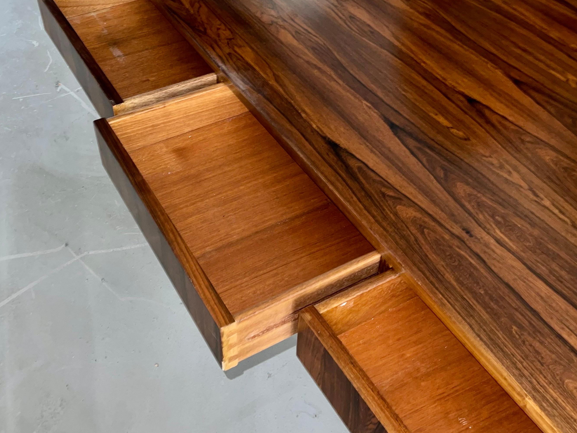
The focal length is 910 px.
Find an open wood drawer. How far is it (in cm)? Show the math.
Pixel: (231, 219)
Opposite edges: (140, 112), (305, 303)
Apparent size = √((305 − 140)² + (303 − 112)²) = 252 px
Physical size ≈ 45.7 cm
Depth = focal length × physical size / apparent size = 910 × 45.7 / 252 = 165.0 cm
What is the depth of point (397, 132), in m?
1.645
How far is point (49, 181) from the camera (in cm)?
246.8
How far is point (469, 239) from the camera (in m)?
1.492
